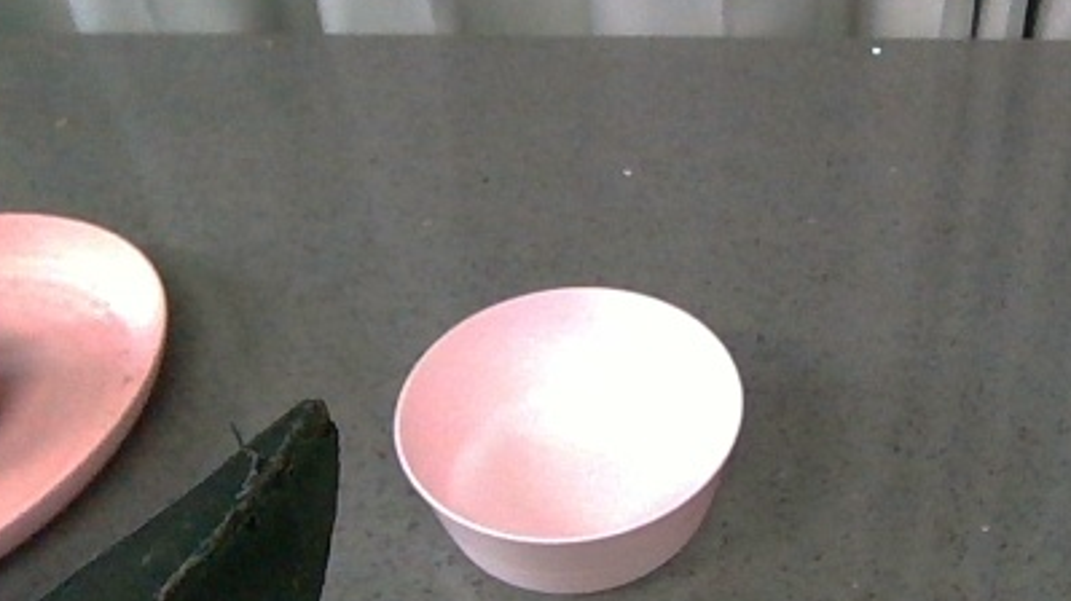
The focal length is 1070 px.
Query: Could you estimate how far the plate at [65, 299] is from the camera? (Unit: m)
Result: 0.479 metres
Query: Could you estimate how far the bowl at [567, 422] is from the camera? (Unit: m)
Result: 0.423 metres
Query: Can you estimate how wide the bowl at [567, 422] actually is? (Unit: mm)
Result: 118 millimetres
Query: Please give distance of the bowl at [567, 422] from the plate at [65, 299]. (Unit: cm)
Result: 24.4 centimetres
